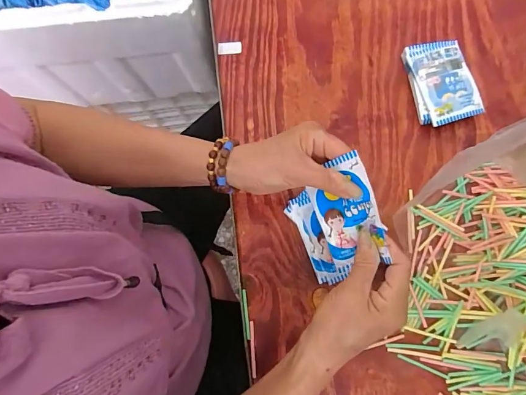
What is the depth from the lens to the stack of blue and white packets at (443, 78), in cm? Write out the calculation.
Edges: (431, 42), (454, 121)
Real span across the line of sight ≈ 10.9 cm
Apparent span = √((454 - 431)² + (121 - 42)²) = 82 px
Focal length ≈ 350 px
Depth = focal length × real span / apparent span = 350 × 10.9 / 82 = 46.5 cm
